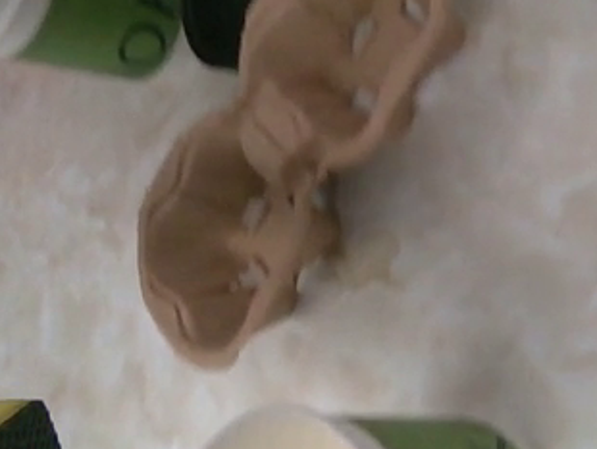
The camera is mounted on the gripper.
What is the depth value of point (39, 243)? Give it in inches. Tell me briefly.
In camera coordinates, point (39, 243) has a depth of 21.8 inches.

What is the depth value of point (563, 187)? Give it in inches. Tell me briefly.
In camera coordinates, point (563, 187) has a depth of 11.1 inches.

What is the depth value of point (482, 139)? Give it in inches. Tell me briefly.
In camera coordinates, point (482, 139) has a depth of 12.2 inches.

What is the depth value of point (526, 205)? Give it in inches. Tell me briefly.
In camera coordinates, point (526, 205) has a depth of 11.5 inches.

